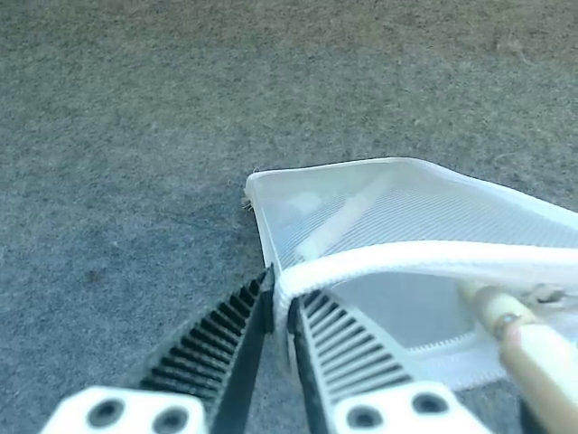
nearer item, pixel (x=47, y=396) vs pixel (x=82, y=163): pixel (x=47, y=396)
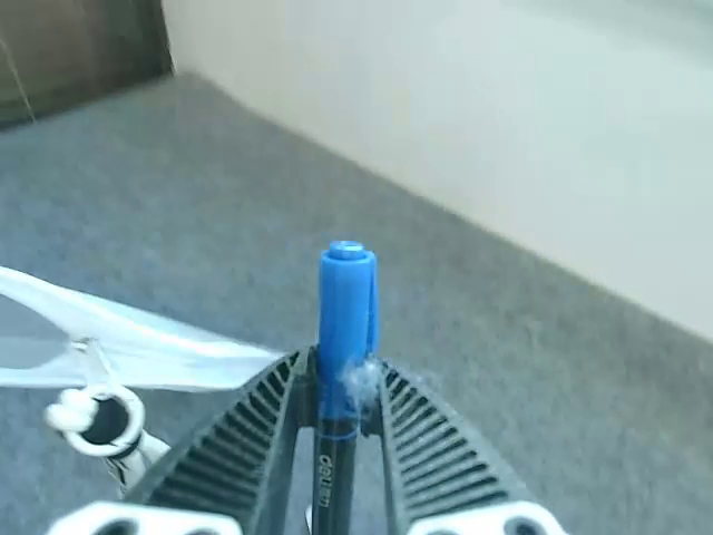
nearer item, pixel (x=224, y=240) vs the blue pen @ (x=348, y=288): the blue pen @ (x=348, y=288)
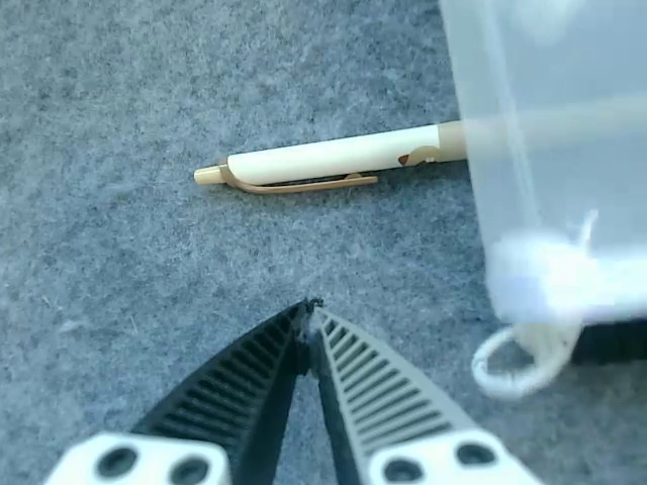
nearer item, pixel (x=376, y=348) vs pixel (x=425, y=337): pixel (x=376, y=348)
